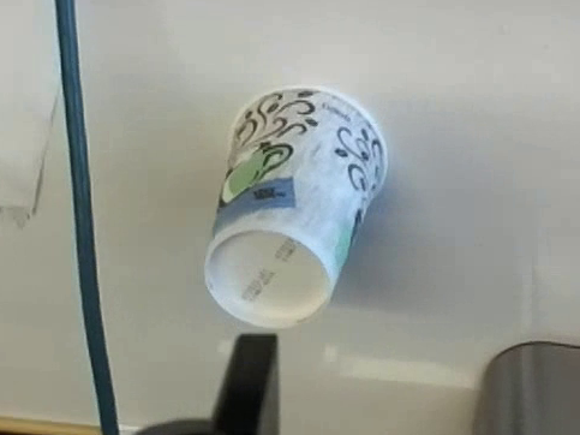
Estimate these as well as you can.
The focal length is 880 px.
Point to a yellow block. no yellow block visible
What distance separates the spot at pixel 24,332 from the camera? 62.3 centimeters
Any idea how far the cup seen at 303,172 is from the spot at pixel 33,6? 17.3 centimeters
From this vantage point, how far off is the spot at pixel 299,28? 45.6 centimeters
